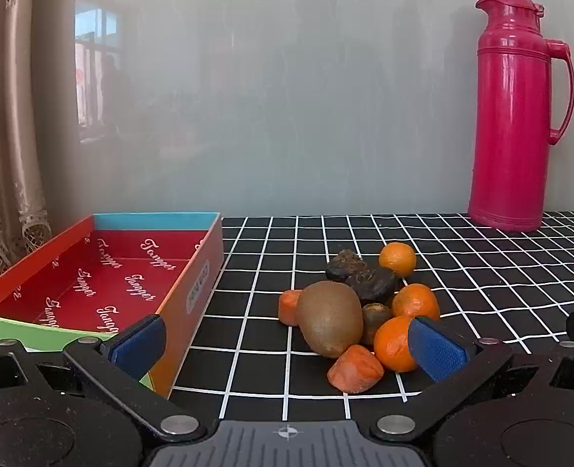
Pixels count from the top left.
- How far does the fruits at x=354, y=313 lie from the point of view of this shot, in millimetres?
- Maybe 259mm.
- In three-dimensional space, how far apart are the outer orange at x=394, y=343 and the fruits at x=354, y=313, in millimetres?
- approx 37mm
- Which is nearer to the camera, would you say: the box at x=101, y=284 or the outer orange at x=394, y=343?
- The outer orange is closer.
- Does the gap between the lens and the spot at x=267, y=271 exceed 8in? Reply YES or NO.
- YES
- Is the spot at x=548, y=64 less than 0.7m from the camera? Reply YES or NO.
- YES
